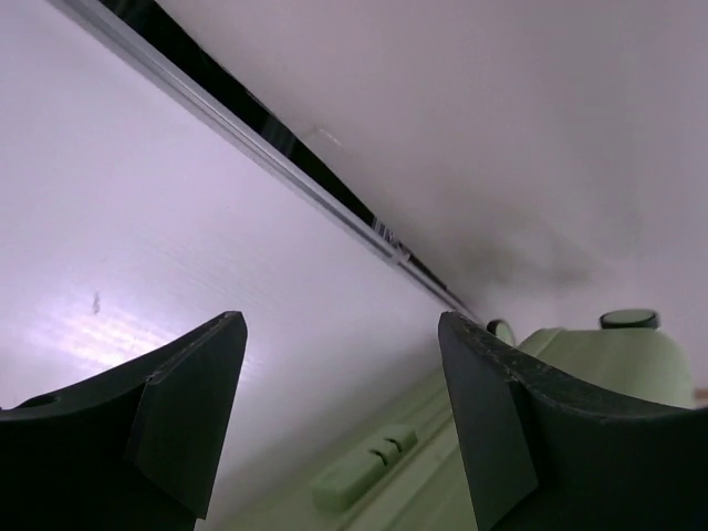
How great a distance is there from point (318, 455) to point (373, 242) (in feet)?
0.707

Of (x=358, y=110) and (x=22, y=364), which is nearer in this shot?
(x=22, y=364)

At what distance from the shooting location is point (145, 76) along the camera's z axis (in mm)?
295

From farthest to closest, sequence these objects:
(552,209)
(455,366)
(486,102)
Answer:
(552,209) → (486,102) → (455,366)

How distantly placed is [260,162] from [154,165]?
9.2 cm

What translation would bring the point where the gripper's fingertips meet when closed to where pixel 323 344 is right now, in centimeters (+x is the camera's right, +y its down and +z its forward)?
(-2.4, 4.9, 23.6)

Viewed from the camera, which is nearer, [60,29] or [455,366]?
[455,366]

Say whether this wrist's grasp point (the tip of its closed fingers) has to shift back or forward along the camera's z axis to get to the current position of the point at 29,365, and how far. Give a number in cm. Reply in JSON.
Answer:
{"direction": "forward", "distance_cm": 7.6}

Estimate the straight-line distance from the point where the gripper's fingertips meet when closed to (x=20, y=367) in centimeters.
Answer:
18.7

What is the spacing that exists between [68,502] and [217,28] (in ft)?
1.048

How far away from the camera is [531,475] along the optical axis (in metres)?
0.072

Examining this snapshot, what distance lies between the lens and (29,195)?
23.6 cm

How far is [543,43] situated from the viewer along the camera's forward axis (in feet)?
0.855

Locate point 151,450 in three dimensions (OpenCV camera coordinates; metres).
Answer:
(-0.040, 0.035, 0.083)

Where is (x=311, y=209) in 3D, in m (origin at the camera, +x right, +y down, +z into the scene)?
(-0.042, -0.057, 0.399)

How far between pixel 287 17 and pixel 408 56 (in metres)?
0.084

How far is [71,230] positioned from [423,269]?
1.233ft

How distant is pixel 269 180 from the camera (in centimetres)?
36.6

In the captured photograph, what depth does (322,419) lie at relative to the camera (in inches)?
14.70

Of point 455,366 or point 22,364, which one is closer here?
point 455,366

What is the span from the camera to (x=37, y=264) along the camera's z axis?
234mm

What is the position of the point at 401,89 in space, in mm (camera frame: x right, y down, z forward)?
(32, -133, 314)

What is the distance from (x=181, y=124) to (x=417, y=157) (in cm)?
19.0

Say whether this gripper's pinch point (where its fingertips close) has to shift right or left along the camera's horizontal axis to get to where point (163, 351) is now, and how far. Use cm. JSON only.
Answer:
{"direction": "left", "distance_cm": 4.1}

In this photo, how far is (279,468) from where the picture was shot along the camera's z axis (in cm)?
33.4

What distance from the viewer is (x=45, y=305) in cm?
23.5

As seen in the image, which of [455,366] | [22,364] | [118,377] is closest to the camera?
[118,377]
